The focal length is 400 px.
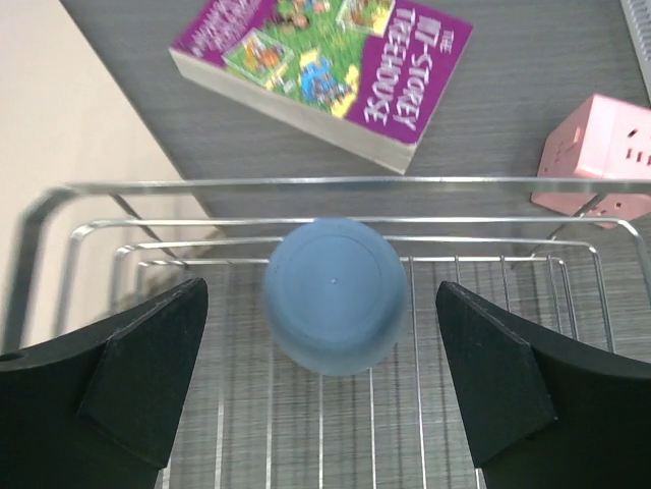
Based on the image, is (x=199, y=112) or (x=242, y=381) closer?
(x=242, y=381)

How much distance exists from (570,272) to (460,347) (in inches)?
8.16

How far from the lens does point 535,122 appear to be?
12.20 inches

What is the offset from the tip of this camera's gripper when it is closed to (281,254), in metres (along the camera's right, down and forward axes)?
(-0.015, -0.014, 0.003)

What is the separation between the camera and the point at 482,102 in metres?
0.315

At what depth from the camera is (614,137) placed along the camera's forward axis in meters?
0.242

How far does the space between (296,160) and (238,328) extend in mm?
130

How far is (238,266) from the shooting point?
0.282 m

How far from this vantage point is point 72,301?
26.8 centimetres

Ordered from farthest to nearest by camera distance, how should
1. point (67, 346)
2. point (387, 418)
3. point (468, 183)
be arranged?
1. point (387, 418)
2. point (468, 183)
3. point (67, 346)

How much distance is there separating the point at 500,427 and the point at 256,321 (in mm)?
200

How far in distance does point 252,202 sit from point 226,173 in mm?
31

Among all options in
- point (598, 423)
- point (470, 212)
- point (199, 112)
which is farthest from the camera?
point (199, 112)

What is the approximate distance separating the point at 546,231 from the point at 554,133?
0.072m

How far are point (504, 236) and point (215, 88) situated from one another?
0.248 m

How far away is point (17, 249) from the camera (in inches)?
6.80

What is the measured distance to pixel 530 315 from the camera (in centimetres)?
27.4

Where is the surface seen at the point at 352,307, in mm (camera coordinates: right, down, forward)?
(9, 23, 145)

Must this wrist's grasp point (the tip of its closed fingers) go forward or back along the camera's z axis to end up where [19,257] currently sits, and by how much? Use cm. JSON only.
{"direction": "forward", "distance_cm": 2.3}

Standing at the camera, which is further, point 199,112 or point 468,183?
point 199,112

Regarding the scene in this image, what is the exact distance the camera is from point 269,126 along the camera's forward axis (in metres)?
0.310

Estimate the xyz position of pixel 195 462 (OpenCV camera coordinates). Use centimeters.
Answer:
(-8.3, 13.8, 25.1)

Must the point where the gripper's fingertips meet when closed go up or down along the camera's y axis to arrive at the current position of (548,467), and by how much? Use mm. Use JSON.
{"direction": "down", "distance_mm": 25}

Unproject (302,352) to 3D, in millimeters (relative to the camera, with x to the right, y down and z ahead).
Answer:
(-9, 41, 150)

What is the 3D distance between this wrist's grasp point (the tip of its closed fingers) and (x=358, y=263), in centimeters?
1.8

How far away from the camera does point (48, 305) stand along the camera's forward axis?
0.879 feet

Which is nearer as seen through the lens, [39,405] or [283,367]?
[39,405]
